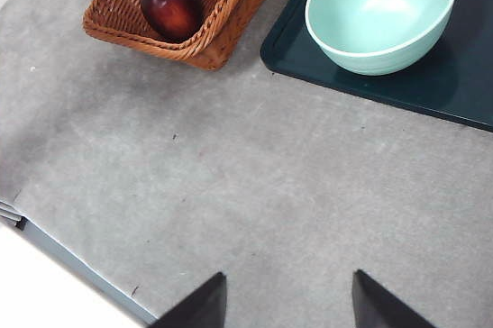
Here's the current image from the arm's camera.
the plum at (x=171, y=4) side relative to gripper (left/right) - Left
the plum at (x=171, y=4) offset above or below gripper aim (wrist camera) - 95 mm up
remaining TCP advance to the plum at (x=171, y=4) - 358 mm
